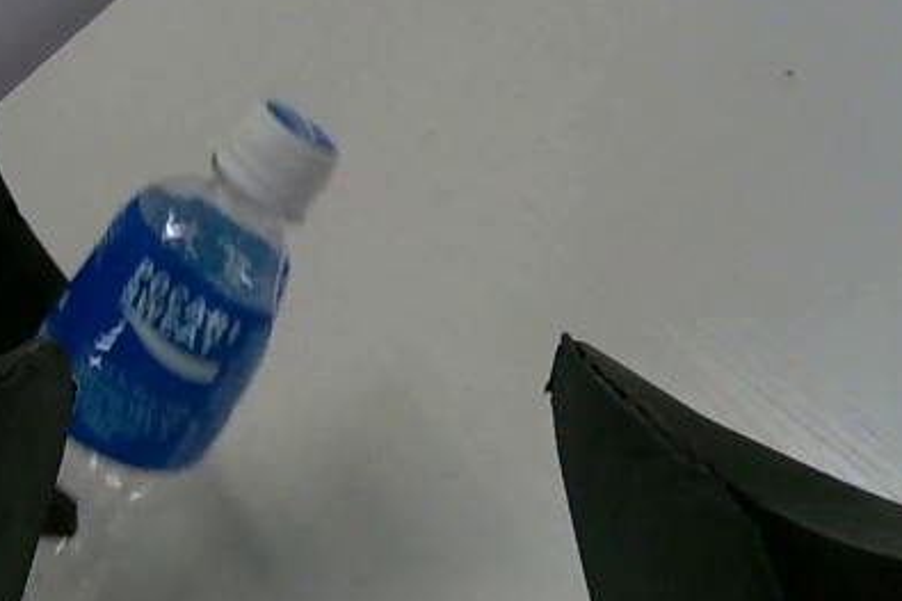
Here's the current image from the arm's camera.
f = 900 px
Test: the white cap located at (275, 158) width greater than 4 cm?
No.
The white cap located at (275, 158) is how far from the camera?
Roughly 252 mm.
